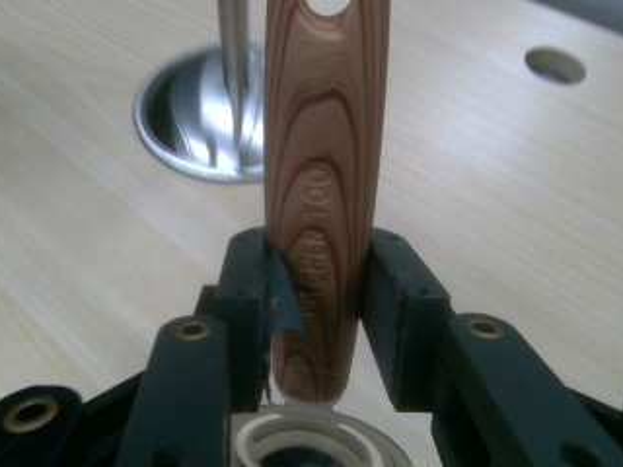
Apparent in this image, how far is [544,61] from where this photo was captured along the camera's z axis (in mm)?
377

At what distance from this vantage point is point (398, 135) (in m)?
0.311

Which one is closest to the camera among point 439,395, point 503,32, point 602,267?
point 439,395

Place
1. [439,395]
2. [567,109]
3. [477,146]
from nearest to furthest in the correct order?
[439,395] < [477,146] < [567,109]

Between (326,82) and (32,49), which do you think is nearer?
(326,82)

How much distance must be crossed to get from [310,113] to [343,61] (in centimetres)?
1.1

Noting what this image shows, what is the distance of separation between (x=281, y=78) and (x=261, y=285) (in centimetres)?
3.9

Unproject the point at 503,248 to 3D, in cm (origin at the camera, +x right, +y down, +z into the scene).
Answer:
(11.6, 0.9, 26.9)

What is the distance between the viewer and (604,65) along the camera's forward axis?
37.9 centimetres

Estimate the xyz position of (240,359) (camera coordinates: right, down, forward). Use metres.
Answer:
(-0.012, 0.022, 0.073)

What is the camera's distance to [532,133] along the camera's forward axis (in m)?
0.325

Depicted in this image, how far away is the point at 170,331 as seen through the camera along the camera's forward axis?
6.6 cm

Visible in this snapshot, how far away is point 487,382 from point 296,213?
46 millimetres

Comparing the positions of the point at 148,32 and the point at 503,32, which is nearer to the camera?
the point at 148,32

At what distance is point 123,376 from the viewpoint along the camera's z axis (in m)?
0.203

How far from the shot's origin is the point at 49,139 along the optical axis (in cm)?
27.7

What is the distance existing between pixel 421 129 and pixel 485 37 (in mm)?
139

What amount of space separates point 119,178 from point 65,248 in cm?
5.7

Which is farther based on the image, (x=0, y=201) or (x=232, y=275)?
(x=0, y=201)

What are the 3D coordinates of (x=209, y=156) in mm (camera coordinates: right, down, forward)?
(-68, -51, 276)

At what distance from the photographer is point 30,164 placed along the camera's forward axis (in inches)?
10.40

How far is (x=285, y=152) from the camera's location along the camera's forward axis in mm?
84

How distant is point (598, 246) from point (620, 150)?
0.310 feet
